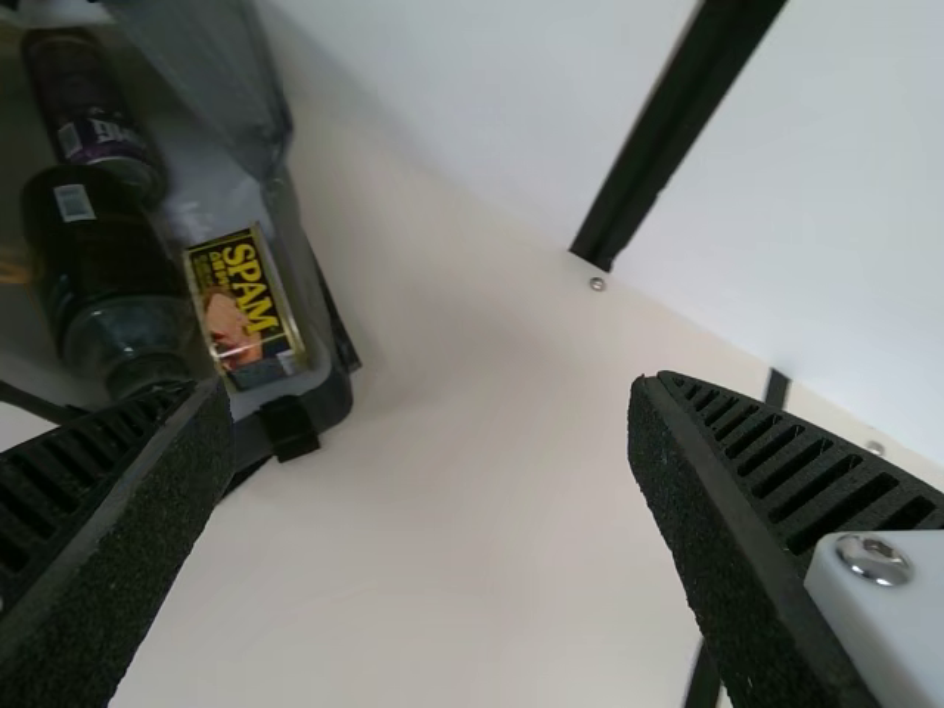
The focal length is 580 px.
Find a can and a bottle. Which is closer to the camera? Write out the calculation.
Can: pixel (93, 129), depth ≈ 36.3 cm
Bottle: pixel (109, 286), depth ≈ 30.1 cm
Comparison: 30.1 < 36.3
Closer: bottle
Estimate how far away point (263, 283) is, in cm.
34.1
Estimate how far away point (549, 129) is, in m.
0.43
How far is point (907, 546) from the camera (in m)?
0.06
